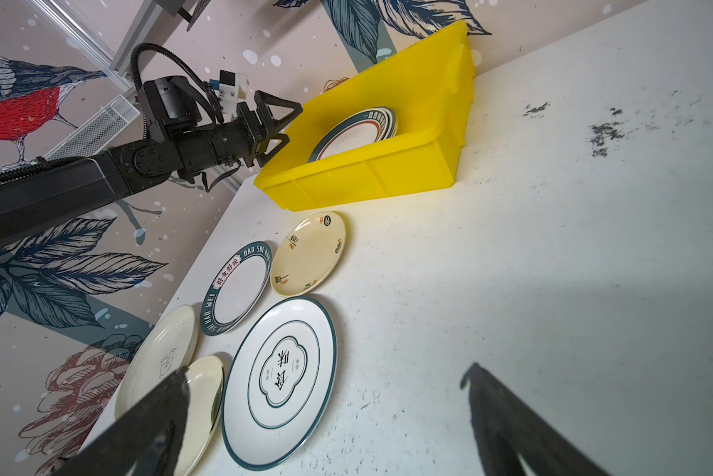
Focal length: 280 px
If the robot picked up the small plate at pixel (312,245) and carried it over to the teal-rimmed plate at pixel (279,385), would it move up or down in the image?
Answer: down
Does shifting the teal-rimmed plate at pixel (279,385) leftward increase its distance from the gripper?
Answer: yep
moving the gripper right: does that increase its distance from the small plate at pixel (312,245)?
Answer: yep
